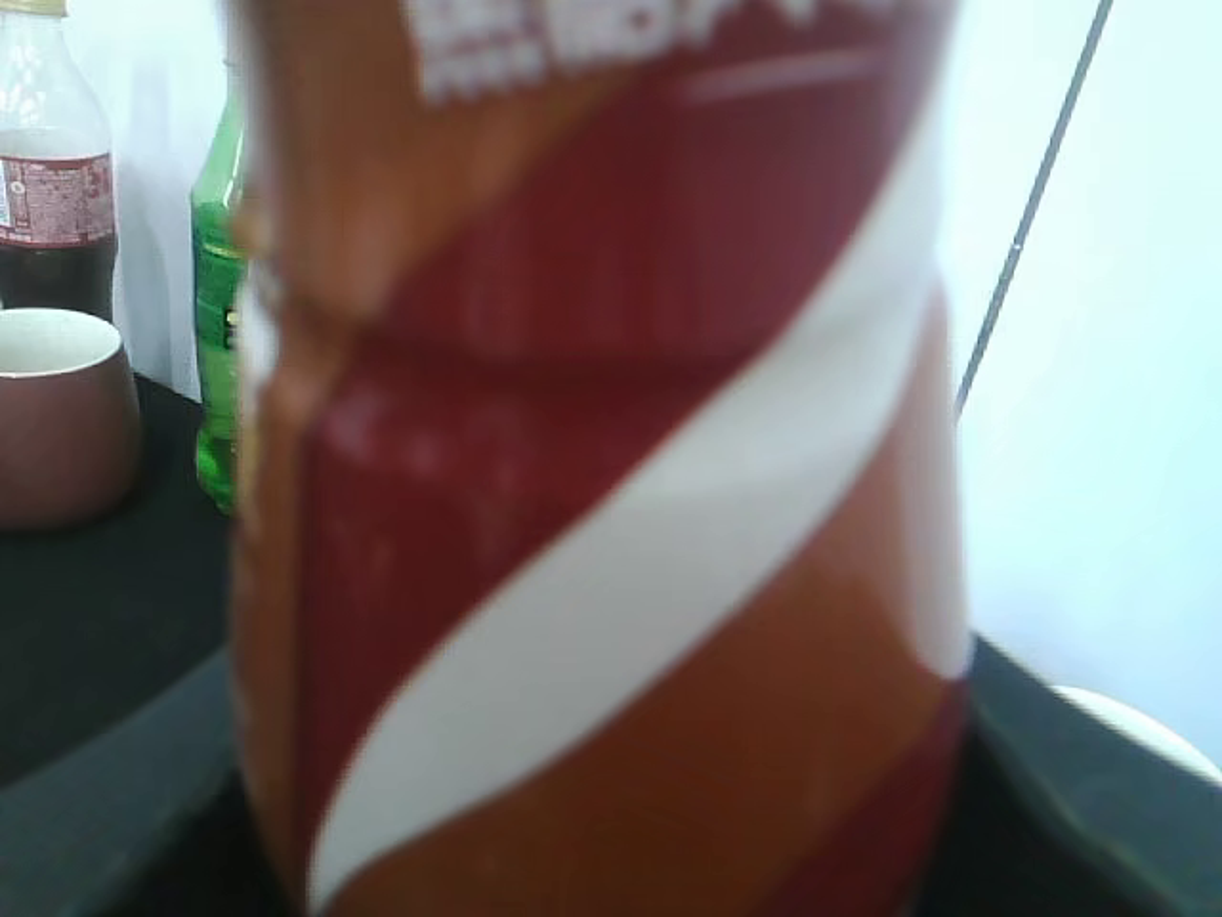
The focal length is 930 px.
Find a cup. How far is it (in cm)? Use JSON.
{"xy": [69, 411], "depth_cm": 40.0}
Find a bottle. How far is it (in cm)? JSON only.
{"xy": [58, 190], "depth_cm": 42.3}
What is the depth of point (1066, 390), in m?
0.37
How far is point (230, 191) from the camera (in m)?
0.39
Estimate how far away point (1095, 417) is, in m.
0.37
